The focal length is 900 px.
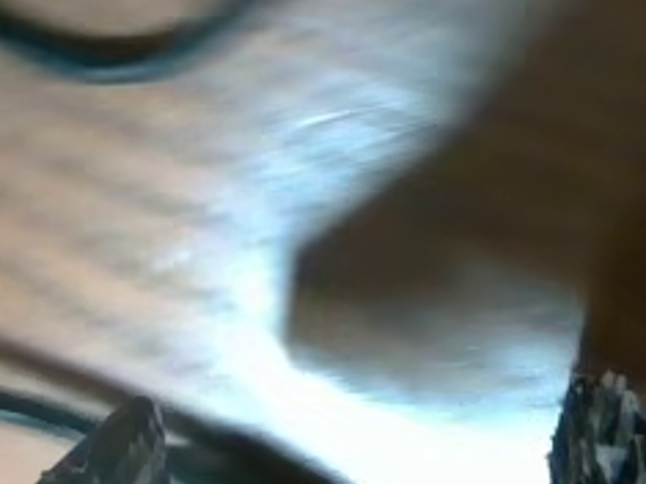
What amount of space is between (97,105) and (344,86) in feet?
0.113

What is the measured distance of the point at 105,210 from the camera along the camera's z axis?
0.119 m

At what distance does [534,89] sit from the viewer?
9.2 centimetres

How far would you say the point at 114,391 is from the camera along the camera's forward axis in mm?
129

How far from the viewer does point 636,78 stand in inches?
3.47

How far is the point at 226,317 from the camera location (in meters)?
0.117

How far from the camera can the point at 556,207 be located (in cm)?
9.6

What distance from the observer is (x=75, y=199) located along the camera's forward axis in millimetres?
121

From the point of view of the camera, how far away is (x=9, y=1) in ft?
0.376

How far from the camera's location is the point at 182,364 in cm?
12.2

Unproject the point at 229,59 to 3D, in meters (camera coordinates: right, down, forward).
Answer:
(-0.011, -0.022, 0.105)

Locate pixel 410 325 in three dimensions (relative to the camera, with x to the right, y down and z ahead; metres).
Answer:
(0.010, 0.010, 0.107)

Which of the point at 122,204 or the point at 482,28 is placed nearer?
the point at 482,28

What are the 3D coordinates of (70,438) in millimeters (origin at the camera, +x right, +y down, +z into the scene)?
(-37, 29, 135)

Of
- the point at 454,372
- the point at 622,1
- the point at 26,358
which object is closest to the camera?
the point at 622,1

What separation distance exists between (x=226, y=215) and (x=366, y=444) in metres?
0.034

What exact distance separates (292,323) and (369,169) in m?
0.023

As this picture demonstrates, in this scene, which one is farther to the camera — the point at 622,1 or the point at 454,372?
the point at 454,372

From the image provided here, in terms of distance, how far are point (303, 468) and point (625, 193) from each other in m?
0.056

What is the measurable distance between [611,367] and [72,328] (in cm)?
7.3

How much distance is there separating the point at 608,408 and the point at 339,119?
0.043 metres

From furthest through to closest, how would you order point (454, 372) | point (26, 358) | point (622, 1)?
1. point (26, 358)
2. point (454, 372)
3. point (622, 1)
